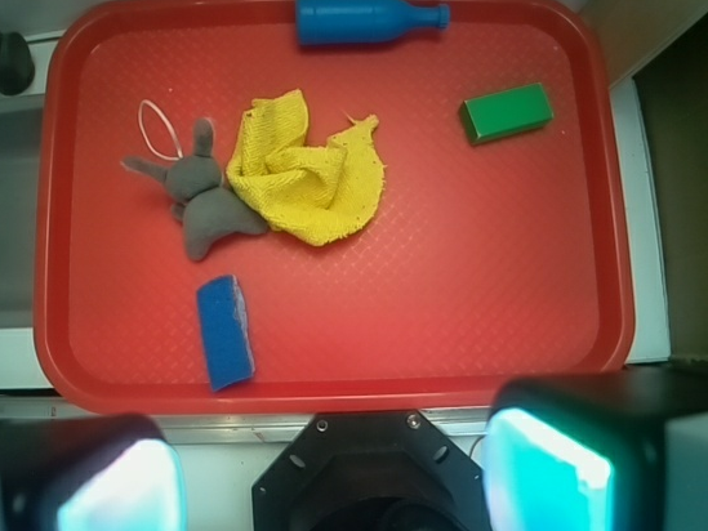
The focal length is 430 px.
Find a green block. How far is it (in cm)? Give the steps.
Pixel: (508, 111)
Edges: (464, 124), (549, 102)
Span in pixels = sqrt((549 - 464)**2 + (124 - 102)**2) = 88 px
Real span ~ 6.7 cm
Distance from the camera = focal length * real span / span in pixels = 430 * 6.7 / 88 = 32.7 cm
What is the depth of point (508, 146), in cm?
31.6
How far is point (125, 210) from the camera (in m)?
0.32
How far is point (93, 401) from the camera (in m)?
0.29
